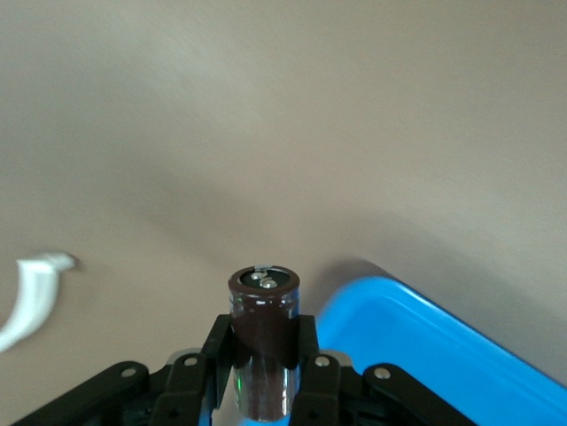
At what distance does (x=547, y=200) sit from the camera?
0.858 ft

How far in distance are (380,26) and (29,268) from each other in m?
0.336

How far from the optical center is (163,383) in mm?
111

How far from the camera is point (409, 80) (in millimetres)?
256

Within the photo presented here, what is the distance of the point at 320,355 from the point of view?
12.1 cm

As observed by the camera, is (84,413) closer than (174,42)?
Yes

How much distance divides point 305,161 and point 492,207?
0.150m

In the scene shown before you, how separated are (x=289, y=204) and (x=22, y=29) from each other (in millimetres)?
255

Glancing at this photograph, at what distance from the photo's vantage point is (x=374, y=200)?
27.2 centimetres

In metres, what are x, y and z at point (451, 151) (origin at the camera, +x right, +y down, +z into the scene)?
(0.126, -0.050, 0.261)

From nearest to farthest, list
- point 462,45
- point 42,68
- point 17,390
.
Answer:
1. point 462,45
2. point 42,68
3. point 17,390

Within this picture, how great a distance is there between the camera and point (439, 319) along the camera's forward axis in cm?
25.2

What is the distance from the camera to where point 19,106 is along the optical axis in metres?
0.284

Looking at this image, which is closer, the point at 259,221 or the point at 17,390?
the point at 259,221

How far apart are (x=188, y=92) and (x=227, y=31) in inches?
2.17

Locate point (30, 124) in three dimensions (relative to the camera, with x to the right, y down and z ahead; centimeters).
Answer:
(-21.5, -7.7, 28.6)

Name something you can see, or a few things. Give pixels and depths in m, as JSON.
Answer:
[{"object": "dark brown cylindrical capacitor", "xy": [263, 328], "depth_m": 0.141}]

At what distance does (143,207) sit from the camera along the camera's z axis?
0.290 metres
